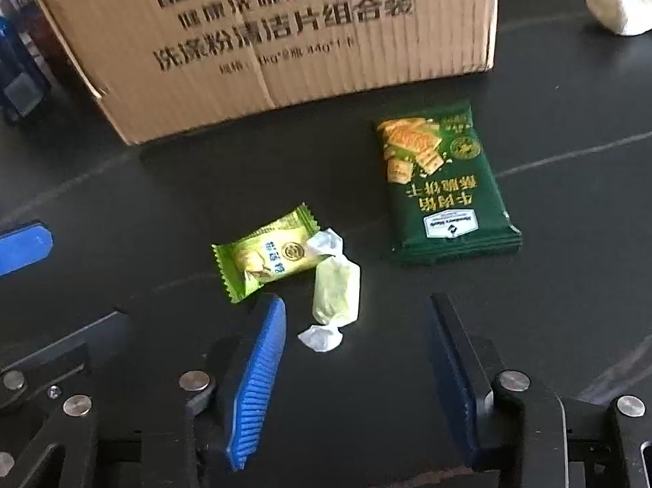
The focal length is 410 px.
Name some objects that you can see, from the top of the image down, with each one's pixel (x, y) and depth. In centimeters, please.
1. dark green snack packet: [447, 203], 16.5 cm
2. green candy packet: [278, 249], 16.7 cm
3. white wrapped candy: [337, 290], 15.1 cm

